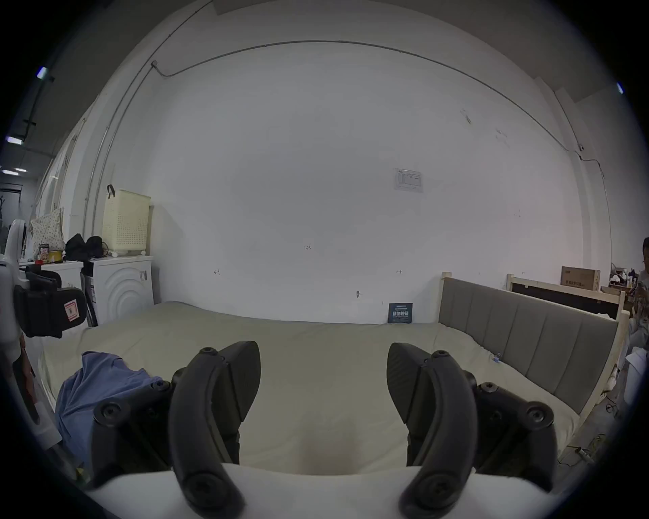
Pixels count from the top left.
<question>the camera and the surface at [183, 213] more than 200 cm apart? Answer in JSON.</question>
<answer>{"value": false}</answer>
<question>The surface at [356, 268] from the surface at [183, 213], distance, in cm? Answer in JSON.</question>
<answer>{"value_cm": 137}</answer>
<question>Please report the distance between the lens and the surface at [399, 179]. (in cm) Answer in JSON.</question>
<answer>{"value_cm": 119}</answer>
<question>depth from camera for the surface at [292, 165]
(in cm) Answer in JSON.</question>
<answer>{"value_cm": 119}</answer>
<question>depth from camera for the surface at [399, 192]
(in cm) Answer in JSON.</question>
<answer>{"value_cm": 119}</answer>
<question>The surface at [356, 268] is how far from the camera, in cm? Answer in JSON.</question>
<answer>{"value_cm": 121}</answer>
